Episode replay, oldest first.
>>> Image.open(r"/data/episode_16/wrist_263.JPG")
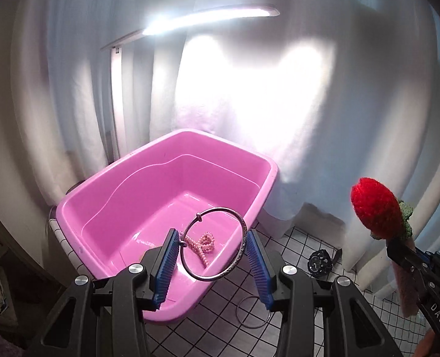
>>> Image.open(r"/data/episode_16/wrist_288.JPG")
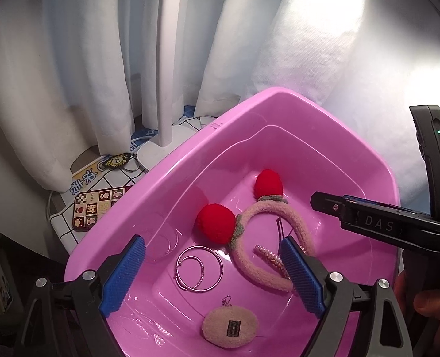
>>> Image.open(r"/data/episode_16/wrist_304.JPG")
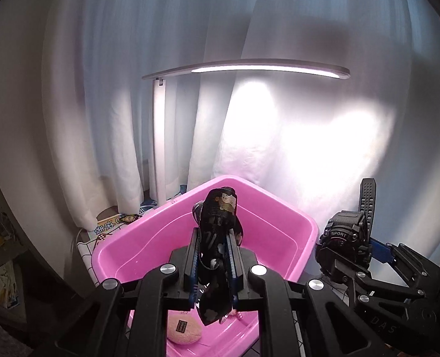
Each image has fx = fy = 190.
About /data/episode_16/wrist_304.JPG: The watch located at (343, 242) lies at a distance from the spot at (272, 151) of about 30.0 cm.
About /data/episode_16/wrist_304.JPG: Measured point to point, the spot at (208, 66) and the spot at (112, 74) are 23.7 cm apart.
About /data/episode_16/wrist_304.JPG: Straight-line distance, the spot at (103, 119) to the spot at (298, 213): 49.1 cm.
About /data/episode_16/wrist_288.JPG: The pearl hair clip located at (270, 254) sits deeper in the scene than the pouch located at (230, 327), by 9.5 cm.
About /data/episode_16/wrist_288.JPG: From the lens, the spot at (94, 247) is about 9.3 cm away.
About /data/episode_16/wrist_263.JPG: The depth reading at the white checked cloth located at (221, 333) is 26.0 cm.
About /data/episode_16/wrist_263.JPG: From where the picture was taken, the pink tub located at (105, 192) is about 29.7 cm away.
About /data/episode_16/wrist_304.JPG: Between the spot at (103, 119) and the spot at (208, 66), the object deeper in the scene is the spot at (103, 119).
